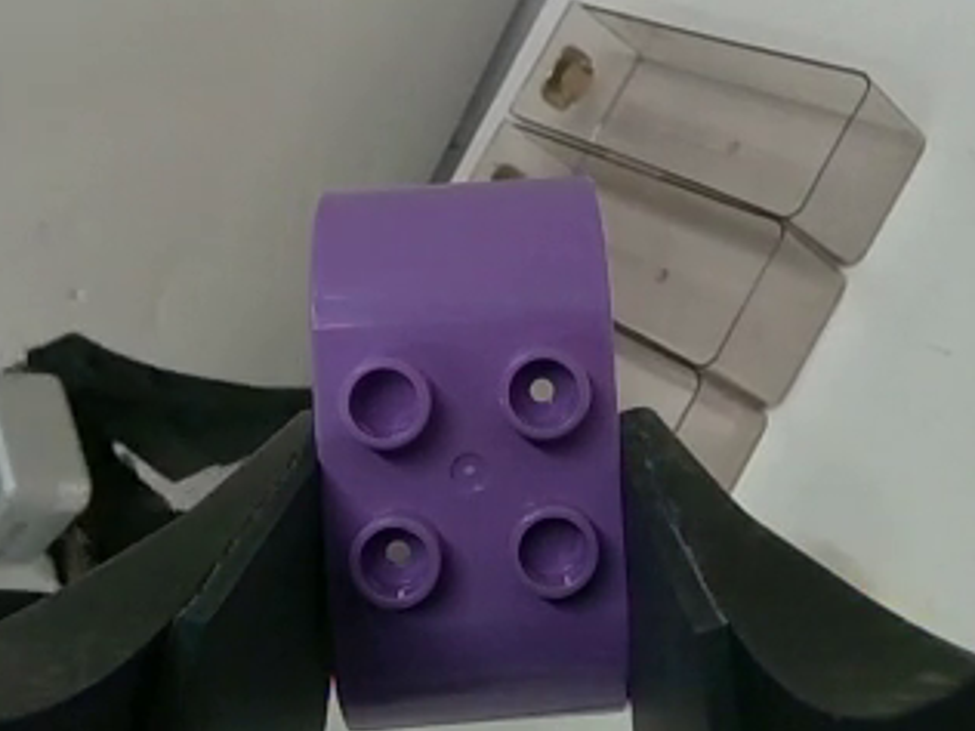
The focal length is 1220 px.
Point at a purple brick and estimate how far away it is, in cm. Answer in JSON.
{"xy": [464, 297], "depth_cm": 13.0}
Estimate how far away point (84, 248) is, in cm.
79.5
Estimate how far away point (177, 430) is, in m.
0.421
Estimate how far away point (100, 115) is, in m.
0.779
